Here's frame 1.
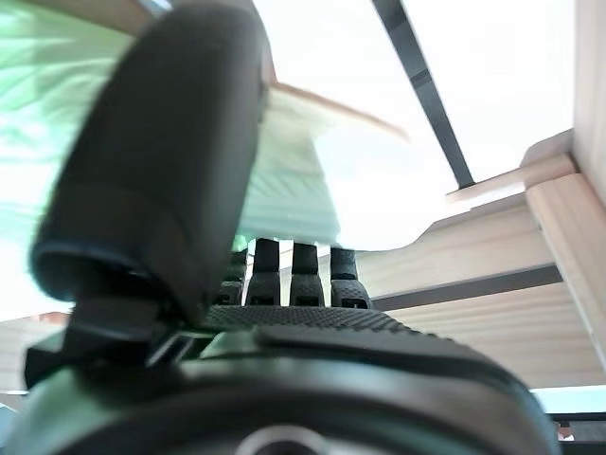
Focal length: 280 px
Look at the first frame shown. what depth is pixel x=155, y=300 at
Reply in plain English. Pixel x=155, y=300 sits about 0.055 meters away.
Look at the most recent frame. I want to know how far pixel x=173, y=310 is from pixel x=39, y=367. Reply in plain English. The distance is about 0.024 meters.
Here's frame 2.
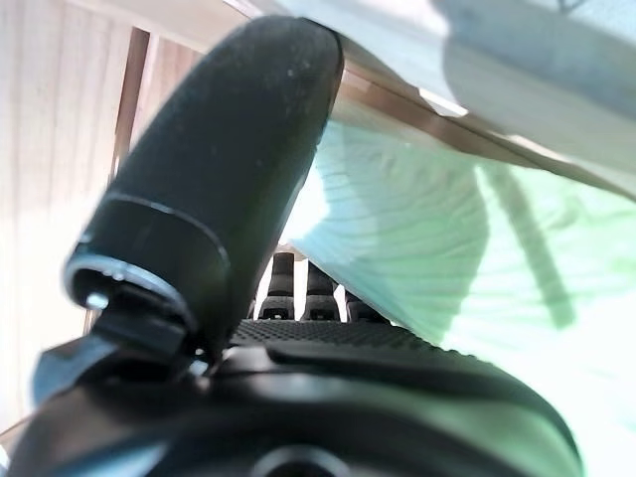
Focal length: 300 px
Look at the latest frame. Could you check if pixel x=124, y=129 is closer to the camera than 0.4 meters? Yes
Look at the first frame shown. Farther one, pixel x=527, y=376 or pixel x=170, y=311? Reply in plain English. Pixel x=527, y=376 is farther.
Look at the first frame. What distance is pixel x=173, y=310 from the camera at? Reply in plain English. The depth is 0.057 meters.
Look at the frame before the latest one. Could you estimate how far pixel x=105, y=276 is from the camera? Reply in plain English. 0.054 meters.
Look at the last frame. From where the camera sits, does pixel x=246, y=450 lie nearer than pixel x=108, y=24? Yes
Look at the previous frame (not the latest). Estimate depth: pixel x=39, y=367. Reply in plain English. Approximately 0.050 meters.
